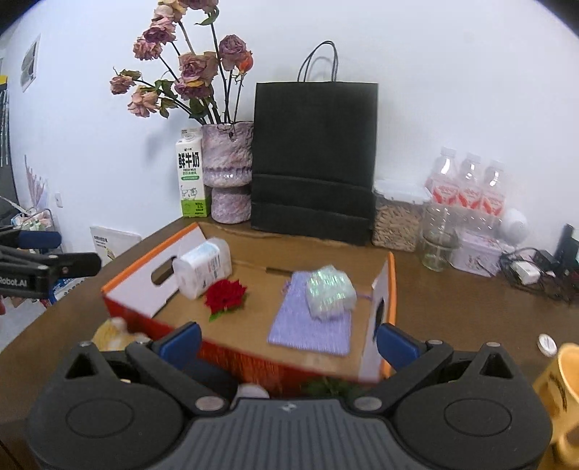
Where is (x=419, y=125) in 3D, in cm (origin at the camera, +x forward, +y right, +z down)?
(48.0, 27.8, -29.2)

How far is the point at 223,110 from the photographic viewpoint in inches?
20.48

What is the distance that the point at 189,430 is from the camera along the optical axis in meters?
0.04

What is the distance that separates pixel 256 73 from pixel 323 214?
1.281ft

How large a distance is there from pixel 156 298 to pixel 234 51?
437mm

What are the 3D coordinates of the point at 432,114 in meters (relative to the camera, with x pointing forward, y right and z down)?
(0.455, 0.305, -0.315)

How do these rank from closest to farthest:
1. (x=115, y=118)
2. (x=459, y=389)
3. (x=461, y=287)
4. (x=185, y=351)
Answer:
(x=459, y=389) → (x=185, y=351) → (x=461, y=287) → (x=115, y=118)

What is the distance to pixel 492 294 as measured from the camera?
1.282ft

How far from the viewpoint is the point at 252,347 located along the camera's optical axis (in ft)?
1.00

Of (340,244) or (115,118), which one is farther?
(115,118)

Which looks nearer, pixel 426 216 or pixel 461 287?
pixel 461 287

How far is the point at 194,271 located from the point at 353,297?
21.3 centimetres

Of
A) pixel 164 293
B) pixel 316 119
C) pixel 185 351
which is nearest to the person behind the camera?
pixel 185 351

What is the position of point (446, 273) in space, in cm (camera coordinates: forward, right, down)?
(45.5, 29.8, 2.3)

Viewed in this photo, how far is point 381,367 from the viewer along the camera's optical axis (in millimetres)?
200

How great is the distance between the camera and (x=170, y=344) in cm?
9.9

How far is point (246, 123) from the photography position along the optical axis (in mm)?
527

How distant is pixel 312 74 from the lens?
0.50 m

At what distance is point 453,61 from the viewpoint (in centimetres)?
37.2

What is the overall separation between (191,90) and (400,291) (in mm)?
523

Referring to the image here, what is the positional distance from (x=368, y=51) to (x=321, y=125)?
230 mm

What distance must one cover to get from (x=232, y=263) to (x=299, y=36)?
536mm

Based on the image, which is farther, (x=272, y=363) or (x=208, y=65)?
(x=208, y=65)
